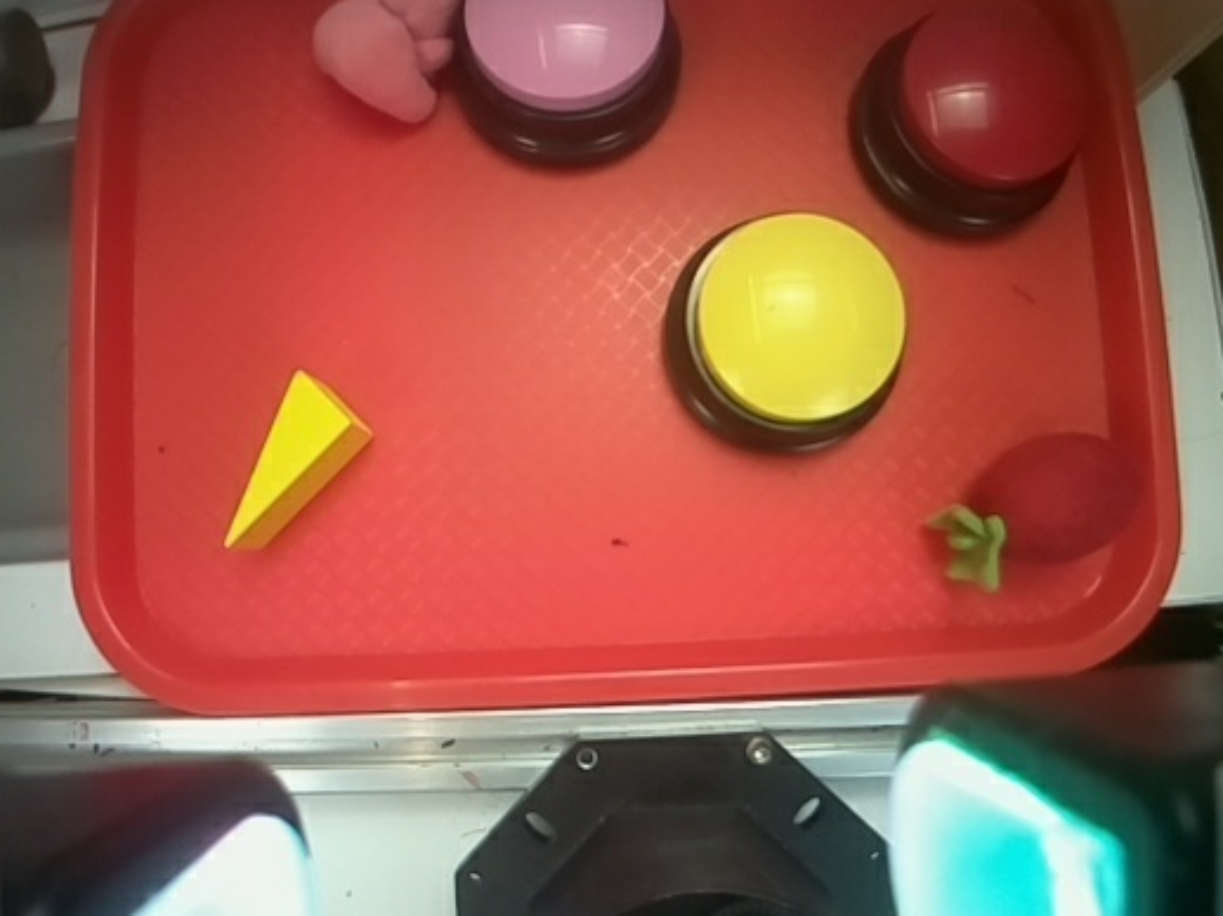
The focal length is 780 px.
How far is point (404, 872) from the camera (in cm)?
28.2
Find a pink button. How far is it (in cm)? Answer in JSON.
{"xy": [572, 41], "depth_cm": 27.4}
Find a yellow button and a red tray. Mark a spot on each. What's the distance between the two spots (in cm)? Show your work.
Yellow button: pixel (792, 324), depth ≈ 26.6 cm
Red tray: pixel (511, 636), depth ≈ 29.1 cm
Offset across the image ≈ 14.8 cm
Depth offset = 29.1 - 26.6 = 2.5 cm
Total distance = √(offset across the image² + depth offset²) = √(14.8² + 2.5²) = 15.0 cm
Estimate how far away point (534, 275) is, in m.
0.30
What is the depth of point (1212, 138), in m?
0.30
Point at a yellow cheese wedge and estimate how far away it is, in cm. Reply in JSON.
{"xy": [293, 459], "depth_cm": 27.0}
